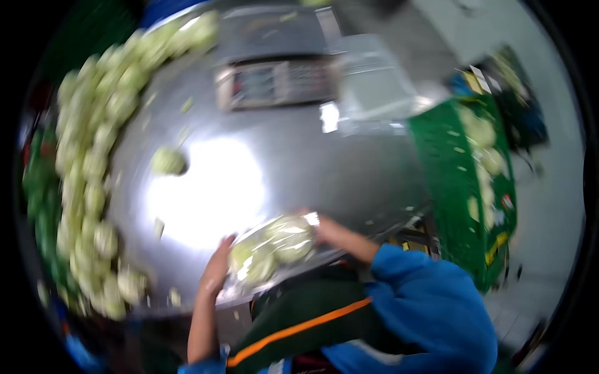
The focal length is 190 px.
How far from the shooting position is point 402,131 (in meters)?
0.57

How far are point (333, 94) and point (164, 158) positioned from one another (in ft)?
1.60

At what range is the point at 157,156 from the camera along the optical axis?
1.222 ft

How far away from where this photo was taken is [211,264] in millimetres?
316

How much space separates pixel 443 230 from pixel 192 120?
89.6 centimetres

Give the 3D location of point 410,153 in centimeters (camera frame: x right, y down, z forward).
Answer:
(35.4, -10.4, 59.0)

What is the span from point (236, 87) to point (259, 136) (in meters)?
0.15

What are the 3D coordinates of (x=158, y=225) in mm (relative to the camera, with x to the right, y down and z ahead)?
(-426, 120, 420)

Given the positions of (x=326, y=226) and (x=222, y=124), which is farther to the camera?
(x=222, y=124)

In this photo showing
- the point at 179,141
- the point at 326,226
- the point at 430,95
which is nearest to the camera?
the point at 326,226

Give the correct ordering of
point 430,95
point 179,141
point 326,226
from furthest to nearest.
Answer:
point 430,95, point 179,141, point 326,226

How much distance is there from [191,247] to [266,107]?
0.46 metres

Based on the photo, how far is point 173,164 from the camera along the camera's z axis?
0.40 metres

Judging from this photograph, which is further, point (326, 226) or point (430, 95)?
point (430, 95)

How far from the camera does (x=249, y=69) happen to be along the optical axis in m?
0.42

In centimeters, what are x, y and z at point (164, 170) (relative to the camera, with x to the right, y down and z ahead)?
(-36.4, -3.4, 38.8)

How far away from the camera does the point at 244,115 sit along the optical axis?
1.596 feet

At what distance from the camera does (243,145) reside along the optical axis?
51.0cm

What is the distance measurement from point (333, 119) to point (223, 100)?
0.31m

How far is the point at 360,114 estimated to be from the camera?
56.2cm

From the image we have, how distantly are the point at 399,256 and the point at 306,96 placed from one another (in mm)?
449

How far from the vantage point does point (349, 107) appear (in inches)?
21.83
